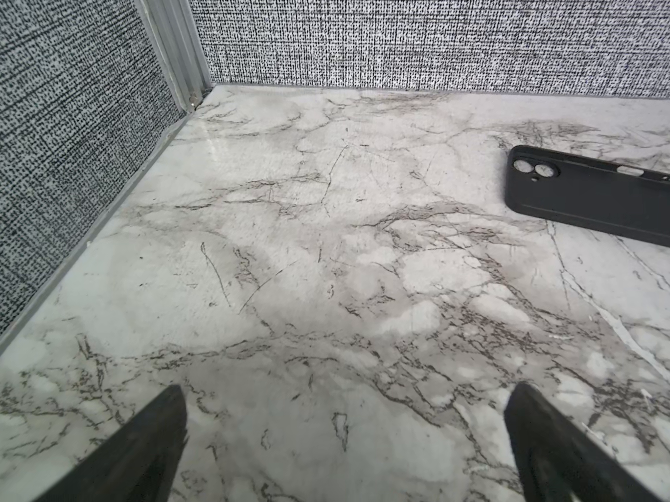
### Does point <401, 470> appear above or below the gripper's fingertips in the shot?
below

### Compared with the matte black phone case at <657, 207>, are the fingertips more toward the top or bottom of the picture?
bottom

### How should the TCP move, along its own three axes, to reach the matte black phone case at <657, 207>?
right: 0.252 m; down: 0.022 m; forward: 0.170 m

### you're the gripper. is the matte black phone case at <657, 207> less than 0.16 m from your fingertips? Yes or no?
no

